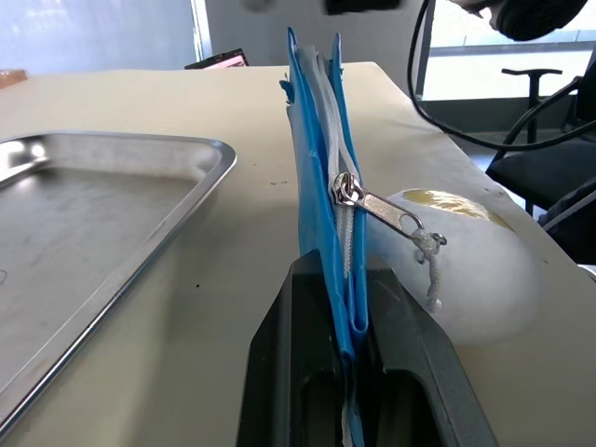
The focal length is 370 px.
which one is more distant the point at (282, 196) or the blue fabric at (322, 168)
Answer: the point at (282, 196)
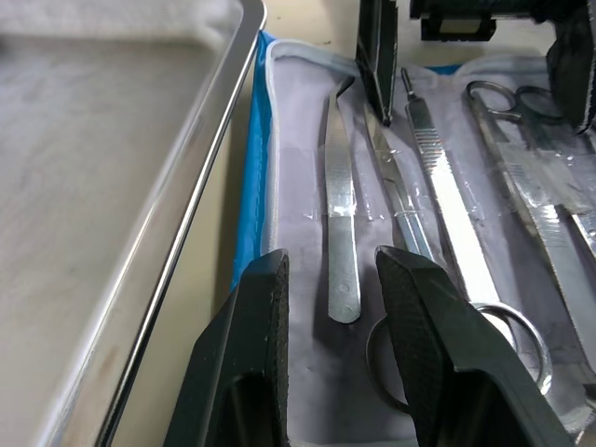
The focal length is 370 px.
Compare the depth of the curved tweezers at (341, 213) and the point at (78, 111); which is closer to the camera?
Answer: the curved tweezers at (341, 213)
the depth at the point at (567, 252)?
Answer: about 11 cm
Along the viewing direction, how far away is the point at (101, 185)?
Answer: about 14 cm
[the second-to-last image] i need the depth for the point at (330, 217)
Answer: about 8 cm
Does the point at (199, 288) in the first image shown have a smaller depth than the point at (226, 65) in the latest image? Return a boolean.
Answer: false
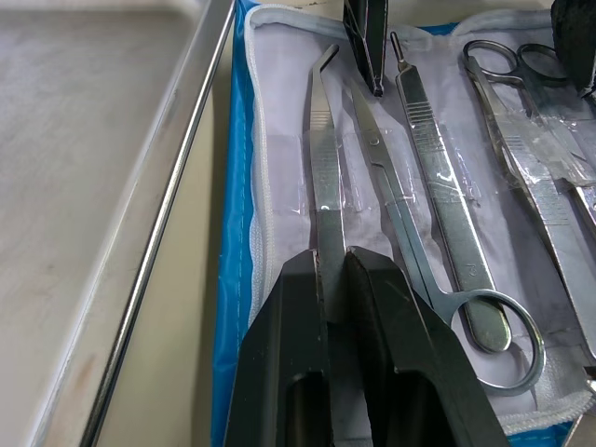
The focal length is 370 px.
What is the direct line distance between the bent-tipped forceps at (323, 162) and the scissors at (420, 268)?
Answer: about 4 cm
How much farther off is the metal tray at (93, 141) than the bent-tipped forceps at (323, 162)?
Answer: about 2 cm
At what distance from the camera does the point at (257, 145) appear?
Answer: about 12 cm
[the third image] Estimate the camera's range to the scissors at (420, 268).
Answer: about 10 cm
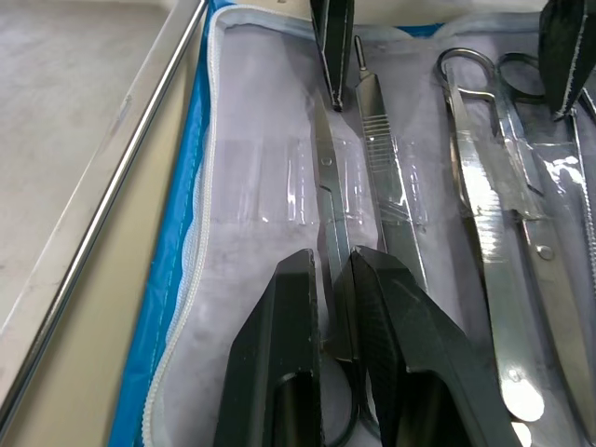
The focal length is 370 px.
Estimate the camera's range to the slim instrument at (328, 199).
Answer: about 11 cm
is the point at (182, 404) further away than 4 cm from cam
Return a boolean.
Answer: true
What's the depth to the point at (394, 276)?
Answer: about 8 cm
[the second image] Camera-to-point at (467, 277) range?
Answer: about 10 cm
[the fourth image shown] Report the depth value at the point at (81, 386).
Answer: about 9 cm
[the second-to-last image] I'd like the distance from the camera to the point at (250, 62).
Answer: about 13 cm
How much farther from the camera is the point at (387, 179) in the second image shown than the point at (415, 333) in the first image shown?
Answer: 6 cm
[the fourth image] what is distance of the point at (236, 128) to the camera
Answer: about 12 cm
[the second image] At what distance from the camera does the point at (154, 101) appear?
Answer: about 17 cm
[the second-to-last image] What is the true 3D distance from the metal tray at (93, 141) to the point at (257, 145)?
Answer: about 7 cm
